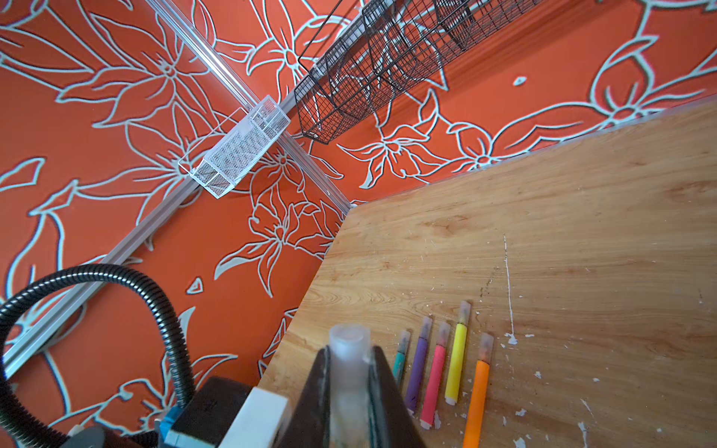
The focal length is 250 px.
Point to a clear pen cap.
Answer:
[349,349]

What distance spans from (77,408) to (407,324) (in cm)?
63.5

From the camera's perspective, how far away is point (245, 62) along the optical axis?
2.310 feet

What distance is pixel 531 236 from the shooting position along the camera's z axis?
40.2cm

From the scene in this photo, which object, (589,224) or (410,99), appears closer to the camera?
(589,224)

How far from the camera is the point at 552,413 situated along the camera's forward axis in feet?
0.869

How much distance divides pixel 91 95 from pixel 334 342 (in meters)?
0.785

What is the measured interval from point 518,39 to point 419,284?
44.0 centimetres

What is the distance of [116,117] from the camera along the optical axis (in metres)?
0.576

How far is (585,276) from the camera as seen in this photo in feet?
1.055

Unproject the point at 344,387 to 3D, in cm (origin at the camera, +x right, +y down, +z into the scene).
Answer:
(-0.2, 5.8, 9.0)

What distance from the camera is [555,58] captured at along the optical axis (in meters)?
0.423

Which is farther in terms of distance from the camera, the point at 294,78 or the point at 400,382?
the point at 294,78

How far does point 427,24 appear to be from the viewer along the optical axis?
462mm

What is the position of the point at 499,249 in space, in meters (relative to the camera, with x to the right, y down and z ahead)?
(0.253, 0.053, 0.426)

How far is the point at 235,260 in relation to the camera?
69.4cm

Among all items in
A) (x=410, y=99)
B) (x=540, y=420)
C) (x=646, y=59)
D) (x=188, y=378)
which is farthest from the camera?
(x=410, y=99)

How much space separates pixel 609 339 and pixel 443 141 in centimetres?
46.1
